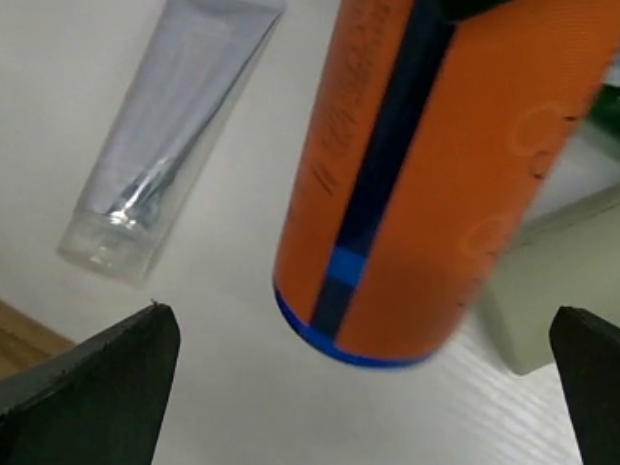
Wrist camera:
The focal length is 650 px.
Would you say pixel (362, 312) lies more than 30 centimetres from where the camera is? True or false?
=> False.
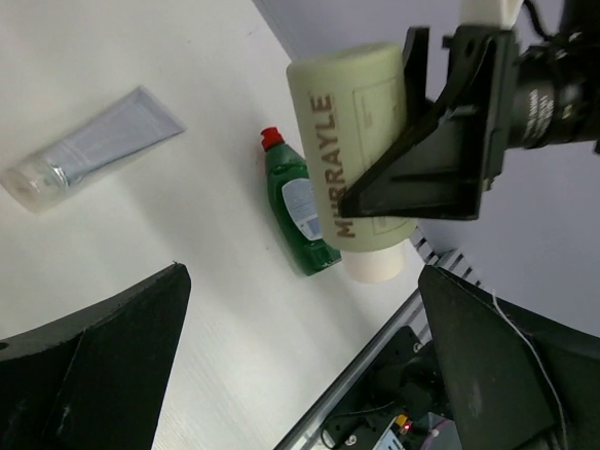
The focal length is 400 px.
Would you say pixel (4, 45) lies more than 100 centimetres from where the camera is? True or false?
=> False.
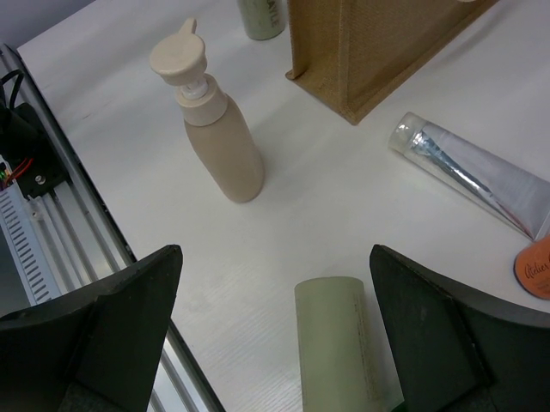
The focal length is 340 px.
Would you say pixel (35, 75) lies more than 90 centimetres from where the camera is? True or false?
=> False.
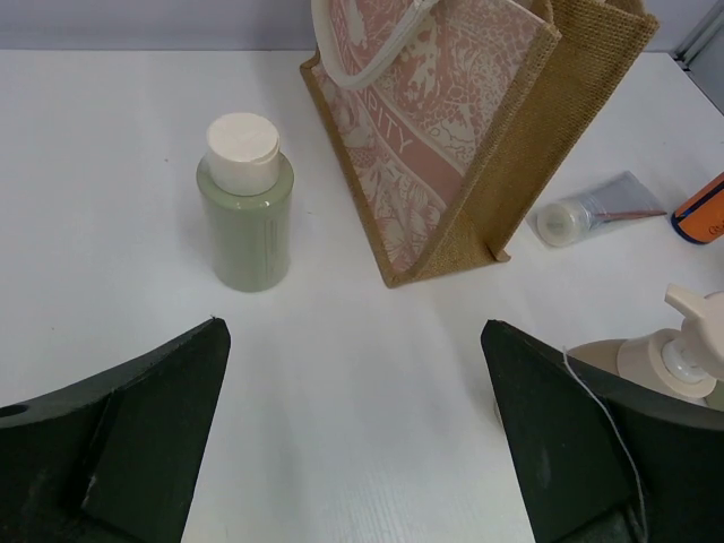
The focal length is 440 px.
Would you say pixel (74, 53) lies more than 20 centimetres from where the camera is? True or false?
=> True.
